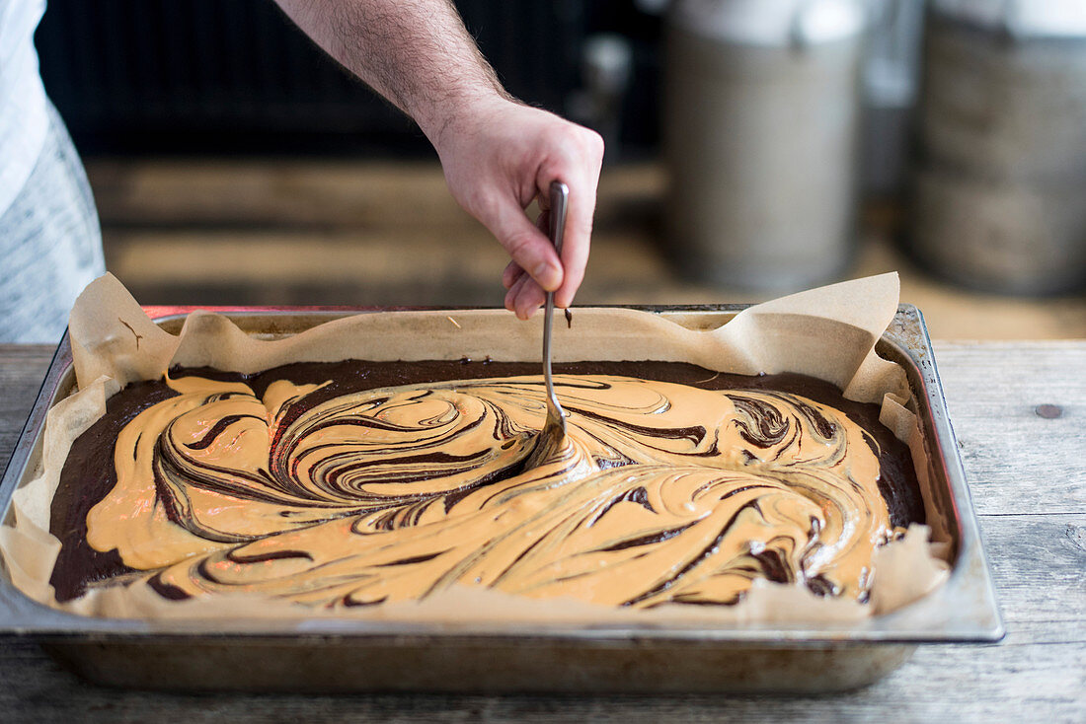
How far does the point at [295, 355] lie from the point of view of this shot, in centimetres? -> 99.5
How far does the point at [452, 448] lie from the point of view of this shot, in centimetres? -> 92.3
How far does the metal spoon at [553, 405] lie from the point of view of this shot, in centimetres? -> 89.4
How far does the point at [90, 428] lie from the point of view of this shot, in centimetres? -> 93.7
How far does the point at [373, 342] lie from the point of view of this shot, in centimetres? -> 99.3
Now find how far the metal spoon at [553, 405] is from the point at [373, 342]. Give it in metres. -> 0.155
